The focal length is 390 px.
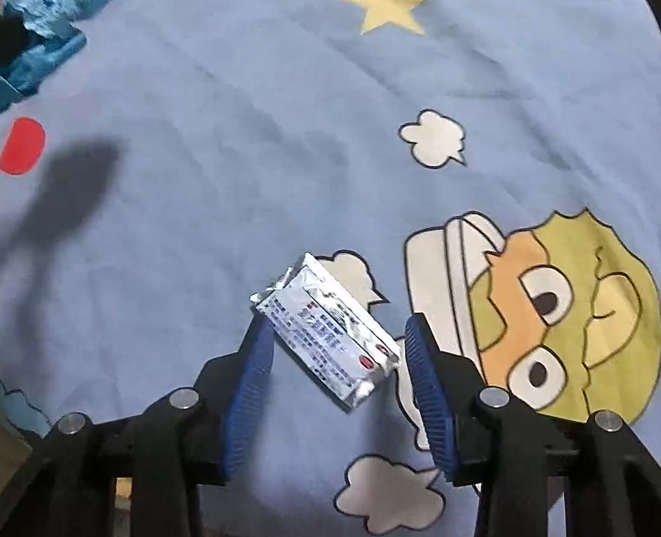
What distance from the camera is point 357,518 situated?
0.449 feet

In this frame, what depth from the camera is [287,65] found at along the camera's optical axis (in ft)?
0.573

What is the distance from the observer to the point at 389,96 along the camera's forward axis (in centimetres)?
16.9

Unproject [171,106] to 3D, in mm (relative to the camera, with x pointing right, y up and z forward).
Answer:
(-81, 81, 173)

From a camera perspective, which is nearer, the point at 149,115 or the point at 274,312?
the point at 274,312

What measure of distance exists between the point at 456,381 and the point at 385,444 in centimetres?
7.4

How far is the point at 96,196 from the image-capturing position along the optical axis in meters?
0.165

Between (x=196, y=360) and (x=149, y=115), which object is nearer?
(x=196, y=360)

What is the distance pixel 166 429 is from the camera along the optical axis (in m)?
0.067

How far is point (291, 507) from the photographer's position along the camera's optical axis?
0.455ft

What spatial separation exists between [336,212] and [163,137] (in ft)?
0.307

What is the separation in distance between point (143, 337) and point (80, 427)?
93 millimetres

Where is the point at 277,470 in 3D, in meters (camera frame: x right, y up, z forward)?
(-0.022, -0.082, 0.141)

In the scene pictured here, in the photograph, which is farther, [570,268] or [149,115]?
[149,115]

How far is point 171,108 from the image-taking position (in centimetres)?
17.2

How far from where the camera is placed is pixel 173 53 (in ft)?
0.586

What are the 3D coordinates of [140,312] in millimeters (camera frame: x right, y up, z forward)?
(-83, -21, 155)

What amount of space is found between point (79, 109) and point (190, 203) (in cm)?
10.1

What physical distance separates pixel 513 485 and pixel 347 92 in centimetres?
17.0

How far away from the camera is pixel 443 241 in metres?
0.156

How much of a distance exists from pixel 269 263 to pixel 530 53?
0.584 ft
